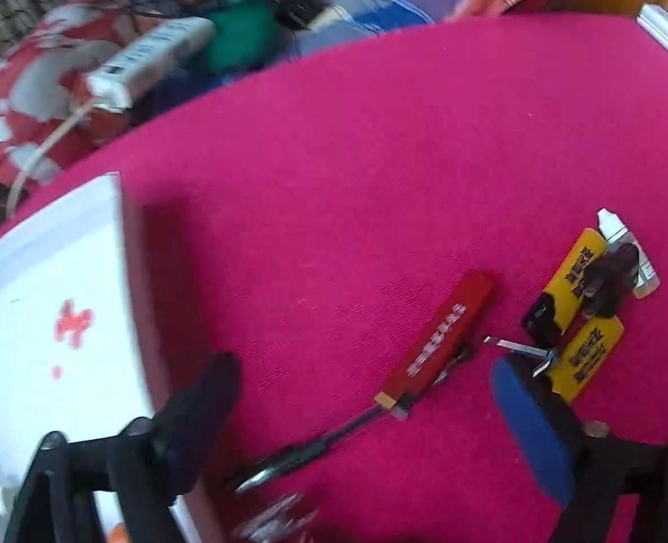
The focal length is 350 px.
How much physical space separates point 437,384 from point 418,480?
0.167 ft

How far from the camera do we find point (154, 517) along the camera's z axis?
47 mm

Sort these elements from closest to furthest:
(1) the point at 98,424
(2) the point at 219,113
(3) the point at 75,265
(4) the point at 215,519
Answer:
(4) the point at 215,519 < (1) the point at 98,424 < (3) the point at 75,265 < (2) the point at 219,113

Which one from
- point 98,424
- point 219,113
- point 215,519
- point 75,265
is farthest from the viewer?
point 219,113

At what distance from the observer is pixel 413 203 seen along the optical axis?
0.196 metres

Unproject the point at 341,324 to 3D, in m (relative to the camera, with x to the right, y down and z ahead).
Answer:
(0.004, 0.027, 0.177)

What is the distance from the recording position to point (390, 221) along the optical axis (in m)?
0.194

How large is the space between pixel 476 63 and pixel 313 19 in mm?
213

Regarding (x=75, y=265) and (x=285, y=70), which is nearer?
(x=75, y=265)

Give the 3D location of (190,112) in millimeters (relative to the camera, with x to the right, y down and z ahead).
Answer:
(-116, -124, 239)

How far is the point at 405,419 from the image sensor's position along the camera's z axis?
158mm

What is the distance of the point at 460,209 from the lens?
0.631 ft

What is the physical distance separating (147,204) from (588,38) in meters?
0.457

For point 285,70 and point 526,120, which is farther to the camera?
point 285,70

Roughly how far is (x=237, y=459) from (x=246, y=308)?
0.267 ft

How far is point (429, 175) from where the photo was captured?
0.660 ft

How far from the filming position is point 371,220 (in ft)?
0.638

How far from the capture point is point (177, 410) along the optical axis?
0.078 metres

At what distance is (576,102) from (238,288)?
294 millimetres

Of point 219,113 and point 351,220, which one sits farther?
point 219,113

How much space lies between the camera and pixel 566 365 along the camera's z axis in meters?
0.147

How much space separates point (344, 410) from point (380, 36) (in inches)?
11.30

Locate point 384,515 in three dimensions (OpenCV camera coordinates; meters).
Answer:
(0.022, 0.122, 0.142)
